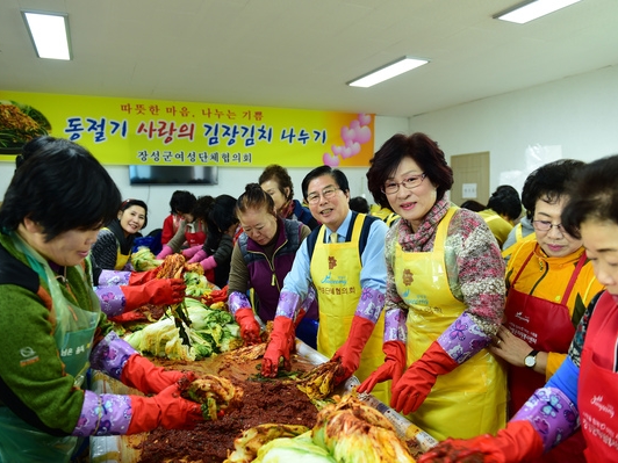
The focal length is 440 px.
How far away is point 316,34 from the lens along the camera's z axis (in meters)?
5.19

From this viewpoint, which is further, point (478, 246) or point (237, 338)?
point (237, 338)

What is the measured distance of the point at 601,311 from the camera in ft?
4.08

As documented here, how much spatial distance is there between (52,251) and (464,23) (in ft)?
16.3

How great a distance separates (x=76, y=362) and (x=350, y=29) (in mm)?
4685

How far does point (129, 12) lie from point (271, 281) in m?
3.26

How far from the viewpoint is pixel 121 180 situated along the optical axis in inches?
346

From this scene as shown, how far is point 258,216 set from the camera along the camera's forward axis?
118 inches

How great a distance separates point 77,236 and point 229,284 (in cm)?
207

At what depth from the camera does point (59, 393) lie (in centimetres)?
127

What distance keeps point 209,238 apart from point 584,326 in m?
4.39

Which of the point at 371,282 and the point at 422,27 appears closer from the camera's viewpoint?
the point at 371,282

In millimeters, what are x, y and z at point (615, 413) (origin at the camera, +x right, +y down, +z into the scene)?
(772, 460, 1107)

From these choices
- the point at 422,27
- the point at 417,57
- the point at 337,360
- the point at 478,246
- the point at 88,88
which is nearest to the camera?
the point at 478,246

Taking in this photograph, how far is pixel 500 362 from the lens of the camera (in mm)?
2078

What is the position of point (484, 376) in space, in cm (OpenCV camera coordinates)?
(80, 66, 201)

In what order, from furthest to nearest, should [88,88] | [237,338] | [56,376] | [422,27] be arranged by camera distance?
[88,88] → [422,27] → [237,338] → [56,376]

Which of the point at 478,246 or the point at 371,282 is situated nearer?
the point at 478,246

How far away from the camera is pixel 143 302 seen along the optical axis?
2401 millimetres

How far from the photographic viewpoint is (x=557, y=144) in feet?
23.8

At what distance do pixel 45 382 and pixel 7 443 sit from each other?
29 cm

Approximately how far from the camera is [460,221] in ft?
6.43

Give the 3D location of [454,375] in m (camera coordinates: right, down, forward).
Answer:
(0.67, 0.66, 2.02)
